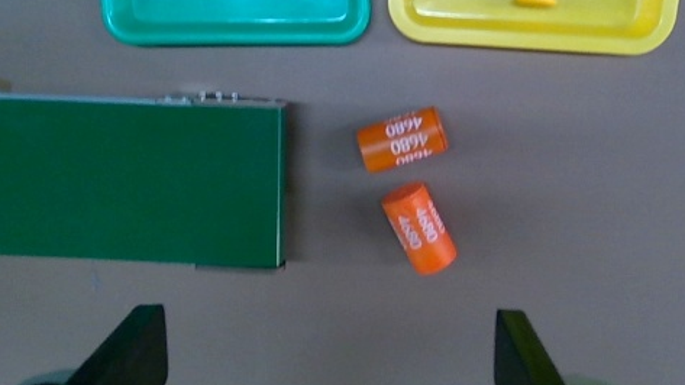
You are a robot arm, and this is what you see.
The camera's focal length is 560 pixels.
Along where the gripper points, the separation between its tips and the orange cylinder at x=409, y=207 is 14 inches.
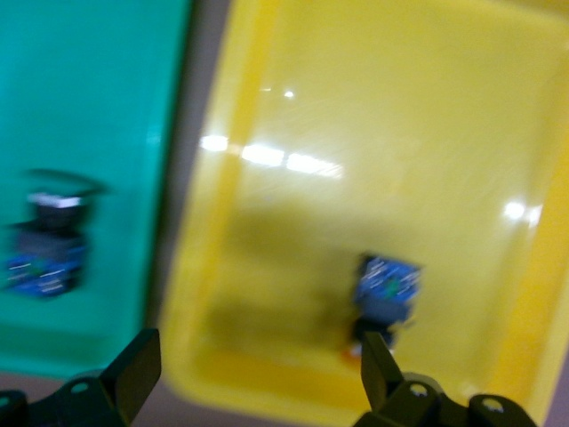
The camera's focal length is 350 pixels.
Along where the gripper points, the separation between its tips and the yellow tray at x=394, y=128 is 4 inches.
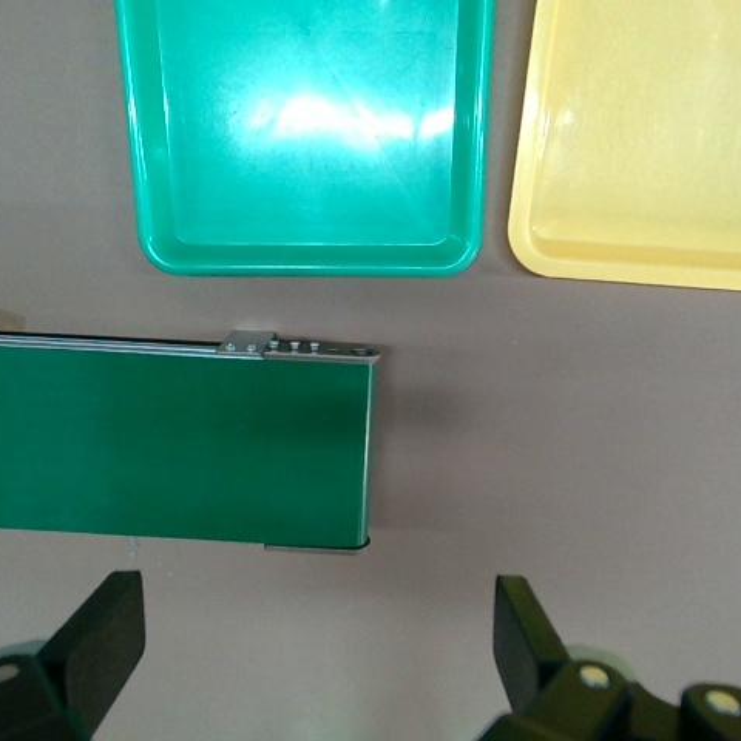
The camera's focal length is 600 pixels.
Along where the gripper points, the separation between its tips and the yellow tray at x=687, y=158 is 11 inches.
